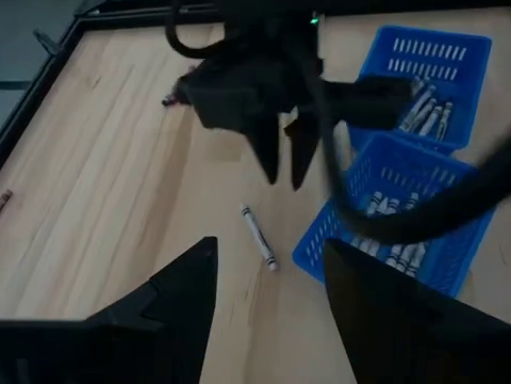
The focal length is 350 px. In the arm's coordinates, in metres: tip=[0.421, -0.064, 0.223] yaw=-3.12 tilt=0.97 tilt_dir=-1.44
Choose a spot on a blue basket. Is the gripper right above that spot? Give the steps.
Blue basket: pixel (396, 169)
Going straight down, the gripper lands at: (297, 368)
Gap right in the picture ≈ 0.114 m
Gap up in the picture ≈ 0.169 m
Picture right, in the arm's axes = (cos(yaw), sin(yaw)) = (cos(-3.12), sin(-3.12)) = (-1.000, -0.022)
Picture up, in the arm's axes = (-sin(yaw), cos(yaw)) = (0.022, -1.000)
Move = gap right × picture right + gap up × picture up = 0.114 × (-1.000, -0.022) + 0.169 × (0.022, -1.000) = (-0.110, -0.172) m
New position = tip + move = (0.421, -0.064) + (-0.110, -0.172) = (0.311, -0.236) m
Distance to move = √((-0.110)² + (-0.172)²) = 0.204 m
Lined up (within 0.02 m)? 0.204 ≥ 0.02, so no
